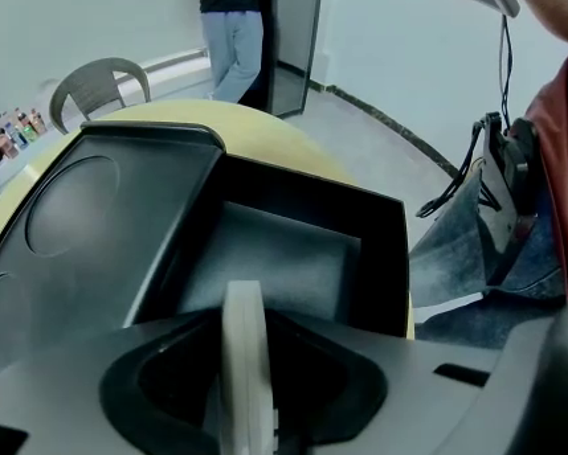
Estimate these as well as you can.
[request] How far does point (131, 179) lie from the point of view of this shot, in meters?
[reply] 0.091 meters
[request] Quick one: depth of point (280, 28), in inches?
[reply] 37.1 inches
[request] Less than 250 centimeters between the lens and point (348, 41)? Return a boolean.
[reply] True
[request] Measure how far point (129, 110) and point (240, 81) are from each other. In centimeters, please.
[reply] 123.6 centimeters
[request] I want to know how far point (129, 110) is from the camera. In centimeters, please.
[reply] 24.5 centimeters
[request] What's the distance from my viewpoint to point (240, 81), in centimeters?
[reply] 116.8 centimeters
